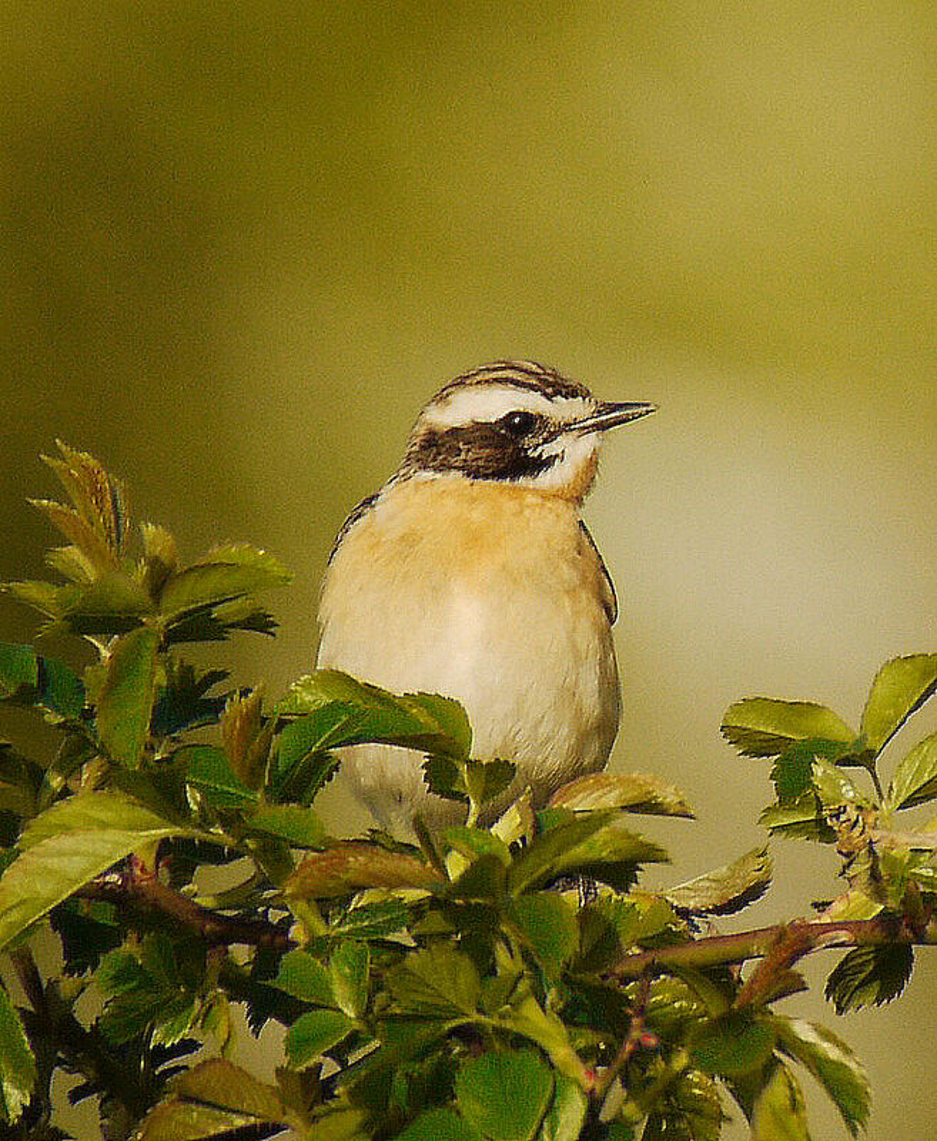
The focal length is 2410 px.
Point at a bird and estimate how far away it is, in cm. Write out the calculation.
Location: (484, 588)
Opposite edges: (449, 823), (514, 361)
Size in the image = √((514 - 449)² + (823 - 361)²) = 467 px
True size ≈ 6.8 cm
Distance from the camera = focal length × true size / size in the image = 2410 × 6.8 / 467 = 35.1 cm
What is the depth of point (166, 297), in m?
0.426
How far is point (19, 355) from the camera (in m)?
0.411
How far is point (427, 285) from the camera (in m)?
0.443
